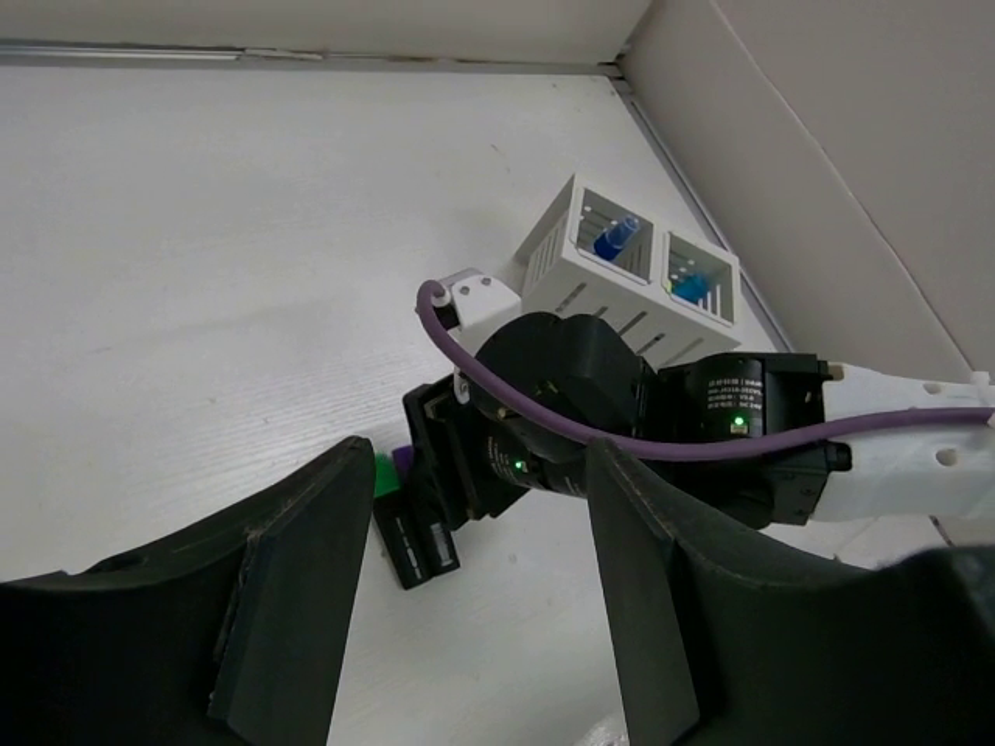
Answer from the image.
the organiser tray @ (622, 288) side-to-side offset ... 11 cm to the right.
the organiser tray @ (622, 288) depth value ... 51 cm.
